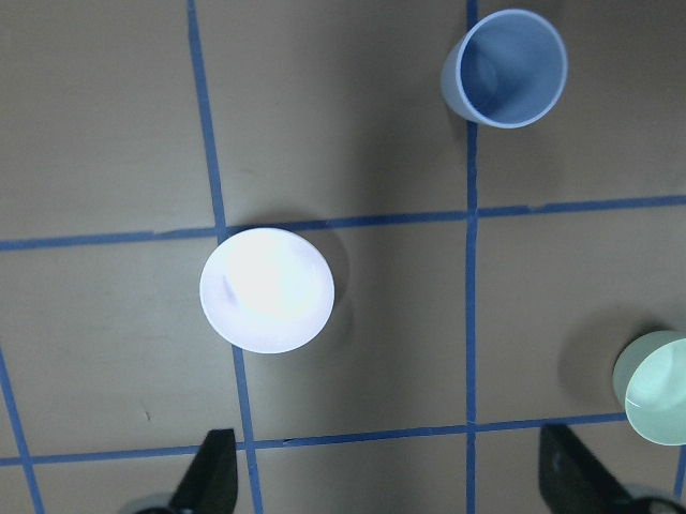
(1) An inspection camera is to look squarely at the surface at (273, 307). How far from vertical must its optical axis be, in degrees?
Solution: 4 degrees.
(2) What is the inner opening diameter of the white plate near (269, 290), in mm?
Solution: 112 millimetres.
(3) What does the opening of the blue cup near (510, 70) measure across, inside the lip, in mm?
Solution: 73 millimetres.
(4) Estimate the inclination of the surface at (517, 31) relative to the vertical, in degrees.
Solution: 7 degrees.
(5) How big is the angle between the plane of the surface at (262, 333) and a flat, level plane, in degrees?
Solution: 68 degrees.
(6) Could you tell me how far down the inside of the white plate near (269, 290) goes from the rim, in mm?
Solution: 40 millimetres.
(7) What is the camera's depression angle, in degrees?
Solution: 75 degrees.
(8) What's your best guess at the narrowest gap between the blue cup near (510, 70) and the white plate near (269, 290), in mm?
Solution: 160 millimetres.
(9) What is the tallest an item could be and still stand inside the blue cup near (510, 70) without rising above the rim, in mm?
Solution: 99 millimetres.
